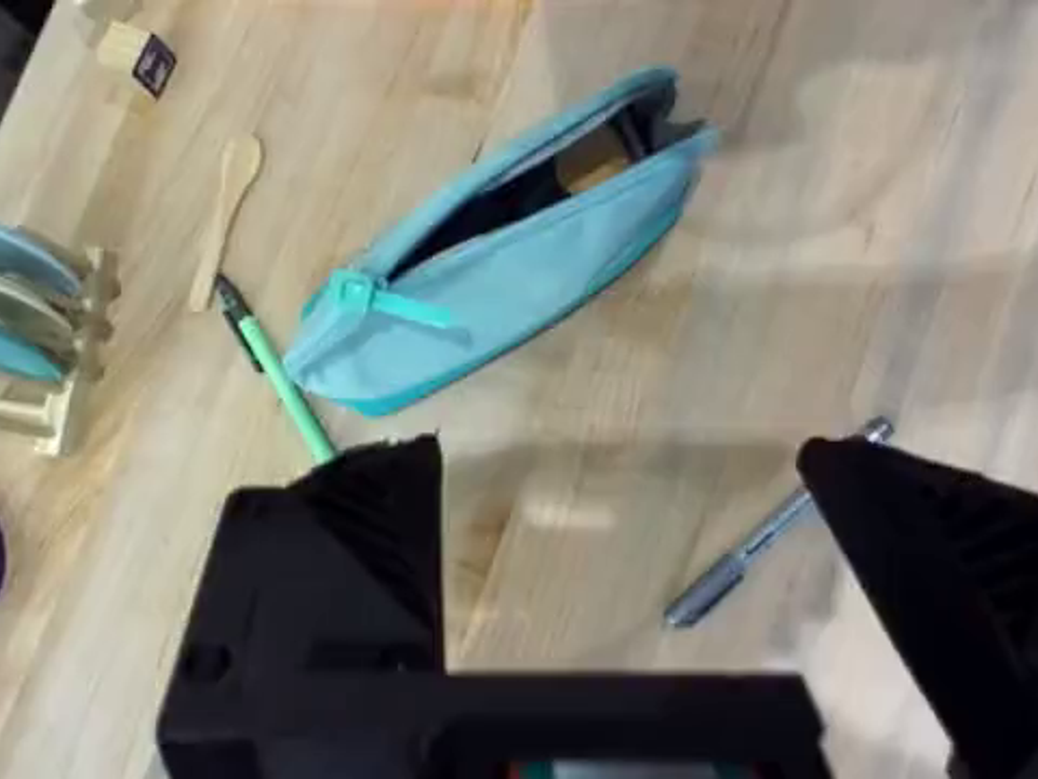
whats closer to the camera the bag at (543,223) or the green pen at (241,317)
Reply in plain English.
In the comparison between the bag at (543,223) and the green pen at (241,317), the closer to the camera is the bag.
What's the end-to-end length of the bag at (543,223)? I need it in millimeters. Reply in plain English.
Based on the photo, the length of the bag at (543,223) is estimated at 235 millimeters.
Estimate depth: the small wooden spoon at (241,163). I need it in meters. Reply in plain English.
The estimated depth of the small wooden spoon at (241,163) from the camera is 0.474 meters.
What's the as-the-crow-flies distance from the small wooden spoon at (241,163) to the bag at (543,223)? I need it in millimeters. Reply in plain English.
The Euclidean distance from the small wooden spoon at (241,163) to the bag at (543,223) measures 224 millimeters.
